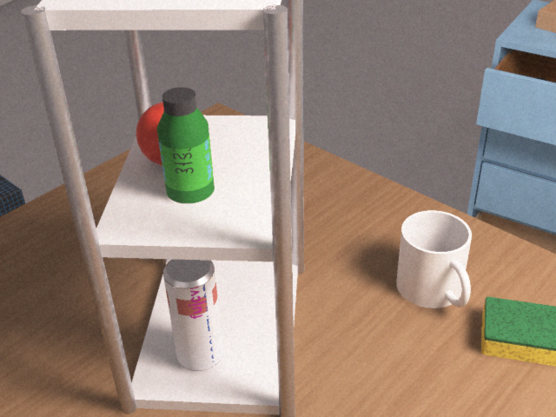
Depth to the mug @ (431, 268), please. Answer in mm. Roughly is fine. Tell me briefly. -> The mug @ (431, 268) is at a depth of 854 millimetres.
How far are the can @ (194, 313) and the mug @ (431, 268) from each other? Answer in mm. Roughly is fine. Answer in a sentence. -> The Euclidean distance from the can @ (194, 313) to the mug @ (431, 268) measures 292 millimetres.
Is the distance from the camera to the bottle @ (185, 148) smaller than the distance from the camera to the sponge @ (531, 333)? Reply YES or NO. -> YES.
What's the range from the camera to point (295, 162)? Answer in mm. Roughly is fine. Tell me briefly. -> Along the camera's viewing axis, point (295, 162) is 840 millimetres out.
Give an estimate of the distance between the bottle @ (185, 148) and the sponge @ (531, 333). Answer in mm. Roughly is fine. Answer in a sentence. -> The direct distance between the bottle @ (185, 148) and the sponge @ (531, 333) works out to 447 millimetres.
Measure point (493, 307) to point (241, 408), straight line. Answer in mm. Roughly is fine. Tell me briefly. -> The distance of point (493, 307) from point (241, 408) is about 317 millimetres.
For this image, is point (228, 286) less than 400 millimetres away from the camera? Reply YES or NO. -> NO.
